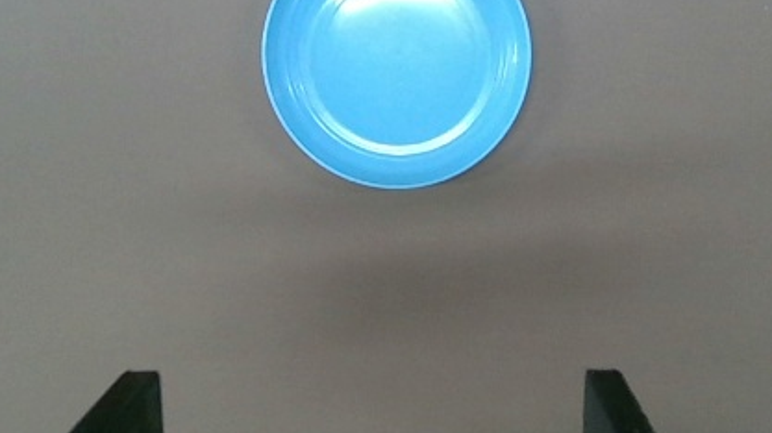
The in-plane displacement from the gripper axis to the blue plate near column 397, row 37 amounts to 1 cm to the left and 9 cm up.
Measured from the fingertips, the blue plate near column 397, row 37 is 40 cm away.
